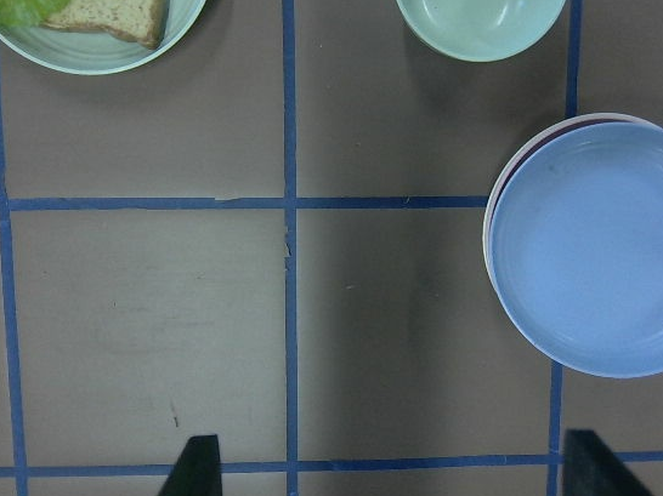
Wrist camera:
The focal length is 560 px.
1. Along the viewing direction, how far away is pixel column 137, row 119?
47.4 centimetres
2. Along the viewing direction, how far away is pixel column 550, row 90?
47.7 centimetres
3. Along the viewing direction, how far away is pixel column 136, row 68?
46.8 centimetres
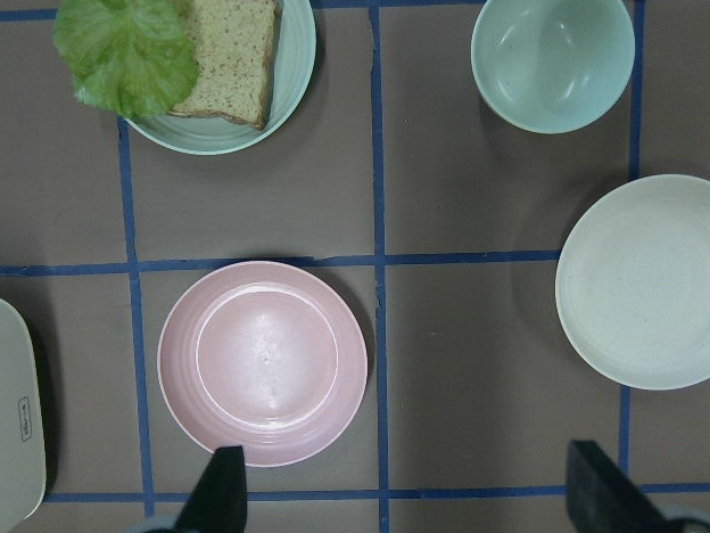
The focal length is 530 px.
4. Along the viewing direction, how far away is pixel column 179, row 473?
54.7 centimetres
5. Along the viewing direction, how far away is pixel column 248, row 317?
52.4 centimetres
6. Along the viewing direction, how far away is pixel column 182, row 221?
51.7 centimetres
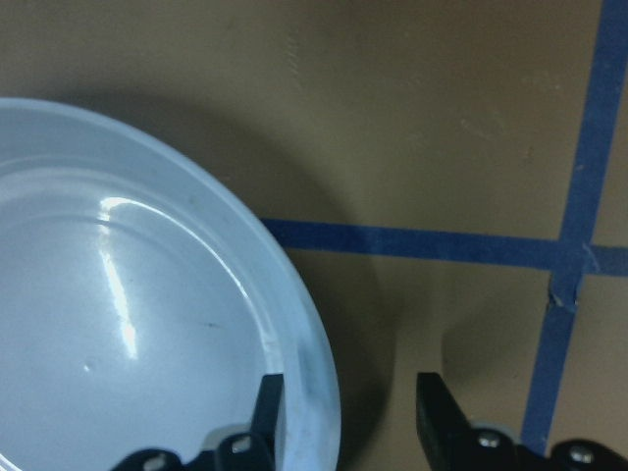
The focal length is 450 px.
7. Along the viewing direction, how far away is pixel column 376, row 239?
15.3 centimetres
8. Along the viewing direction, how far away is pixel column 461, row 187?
14.5 centimetres
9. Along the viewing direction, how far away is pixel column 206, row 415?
18.1 centimetres
